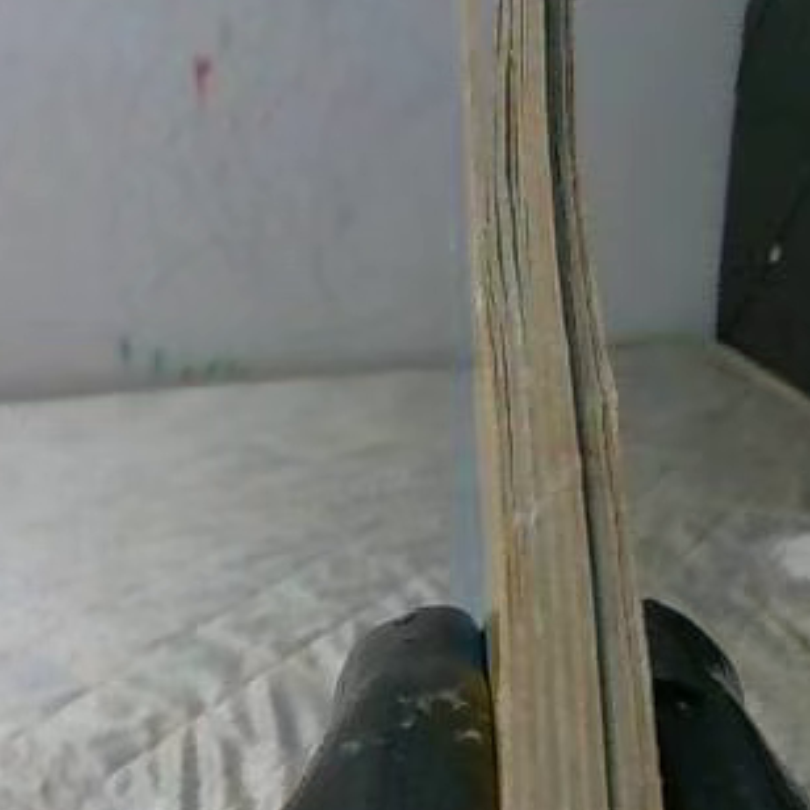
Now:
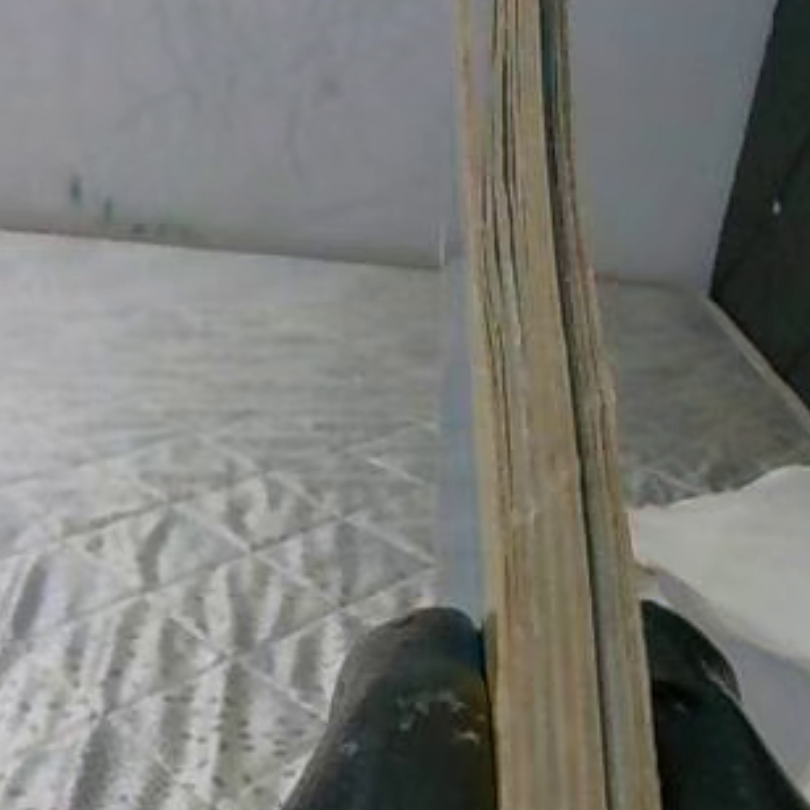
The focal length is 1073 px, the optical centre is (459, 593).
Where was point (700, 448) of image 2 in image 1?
[783, 481]
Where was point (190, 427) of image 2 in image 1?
[335, 543]
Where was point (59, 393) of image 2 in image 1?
[201, 535]
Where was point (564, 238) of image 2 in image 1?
on the gripper
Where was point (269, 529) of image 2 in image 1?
hidden
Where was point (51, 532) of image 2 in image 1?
[266, 659]
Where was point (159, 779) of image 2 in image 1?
out of view
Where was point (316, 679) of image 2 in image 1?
hidden
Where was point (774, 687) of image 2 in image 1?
out of view
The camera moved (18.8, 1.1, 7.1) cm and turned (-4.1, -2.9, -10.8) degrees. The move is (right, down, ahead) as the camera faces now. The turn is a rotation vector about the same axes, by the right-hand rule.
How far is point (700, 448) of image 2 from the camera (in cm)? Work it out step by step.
Match in image 1: (783, 481)
Lens distortion: small
Corrected for the turn = (783, 481) rotated by (4.1, 2.9, 10.8) degrees = (869, 470)
Disparity in x = 869 - 700 = 169 px
Pixels from centre = 869 - 459 = 410 px
Depth = (focal length × move right - pixels from centre × move ahead) / disparity = (1073 × 18.8 - 410 × 7.1) / 169 = (20172.4 - 2911) / 169 = 17261.4 / 169 = 102.1 cm
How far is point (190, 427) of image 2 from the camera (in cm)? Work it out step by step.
Match in image 1: (335, 543)
Lens distortion: small
Corrected for the turn = (335, 543) rotated by (4.1, 2.9, 10.8) degrees = (408, 449)
Disparity in x = 408 - 190 = 218 px
Pixels from centre = 408 - 459 = -51 px
Depth = (focal length × move right - pixels from centre × move ahead) / disparity = (1073 × 18.8 - (-51) × 7.1) / 218 = (20172.4 - (-362.1)) / 218 = 20534.5 / 218 = 94.2 cm
